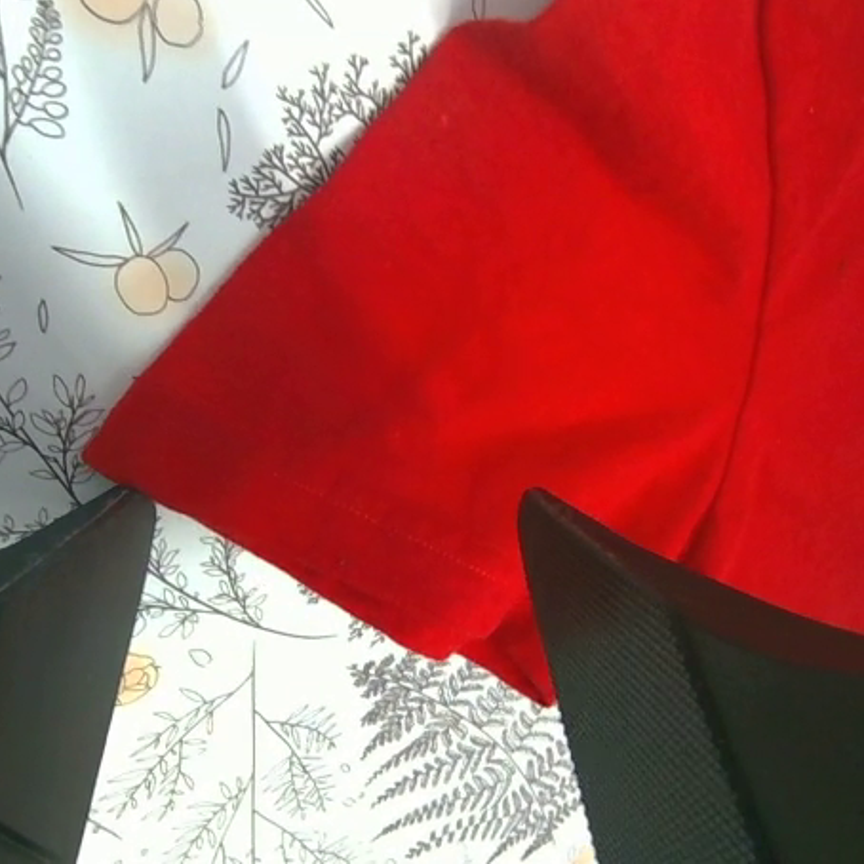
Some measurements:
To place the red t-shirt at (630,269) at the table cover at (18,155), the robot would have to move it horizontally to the left in the image.
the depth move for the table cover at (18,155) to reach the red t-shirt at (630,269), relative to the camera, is farther
